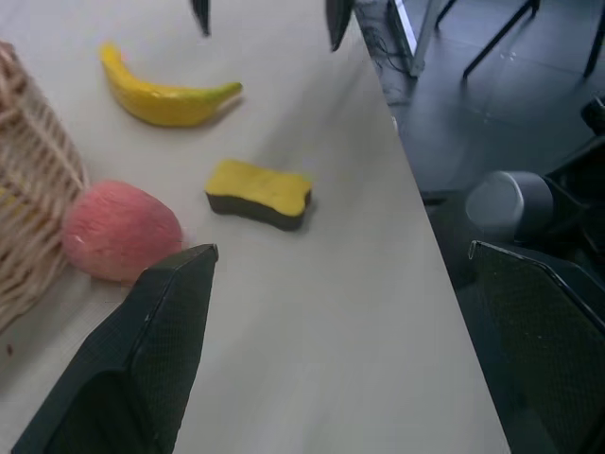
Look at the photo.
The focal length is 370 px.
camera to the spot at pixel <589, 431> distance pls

Around 6.5 centimeters.

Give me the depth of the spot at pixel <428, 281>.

Close to 22.9 centimeters.

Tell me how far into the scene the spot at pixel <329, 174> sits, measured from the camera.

Maybe 28.0 centimeters.

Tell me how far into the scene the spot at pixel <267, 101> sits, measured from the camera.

The depth is 33.1 centimeters.

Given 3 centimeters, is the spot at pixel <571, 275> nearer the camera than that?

No

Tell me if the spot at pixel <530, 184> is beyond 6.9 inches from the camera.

Yes

